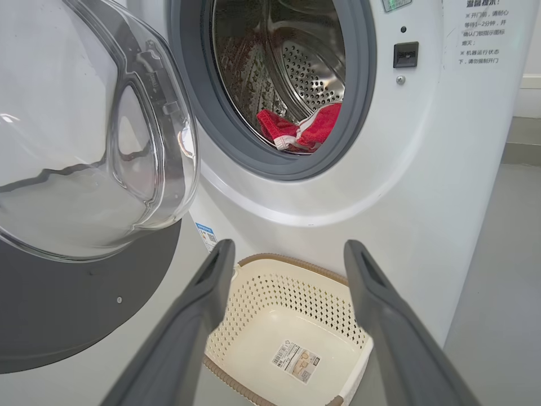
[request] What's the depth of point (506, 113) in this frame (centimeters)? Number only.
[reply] 23.1
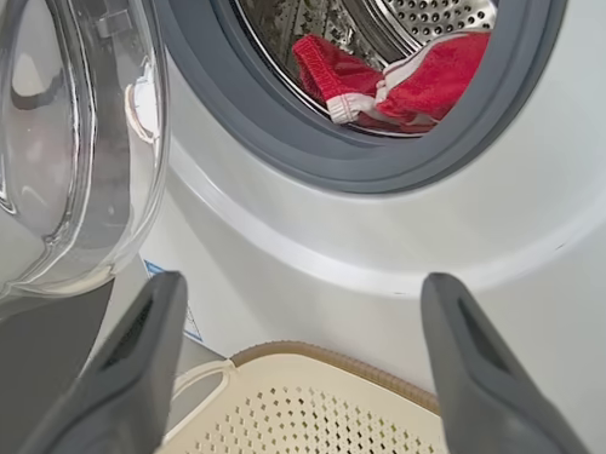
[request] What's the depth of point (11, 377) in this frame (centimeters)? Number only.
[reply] 33.5
